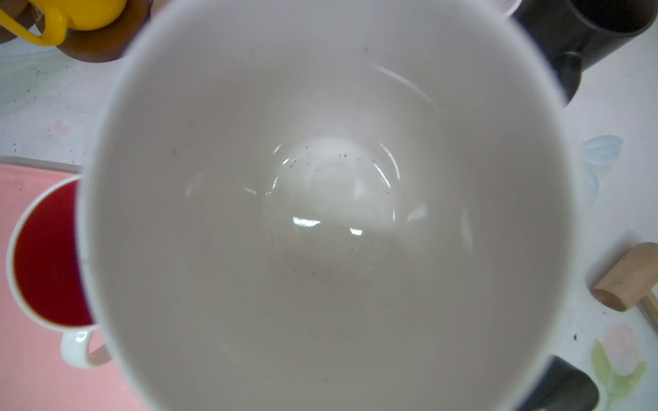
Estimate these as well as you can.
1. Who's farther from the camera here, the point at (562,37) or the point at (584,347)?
point at (584,347)
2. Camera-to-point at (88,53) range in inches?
8.9
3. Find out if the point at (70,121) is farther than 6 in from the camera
yes
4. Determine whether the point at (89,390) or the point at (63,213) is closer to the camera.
point at (63,213)
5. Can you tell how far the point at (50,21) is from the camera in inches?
7.7
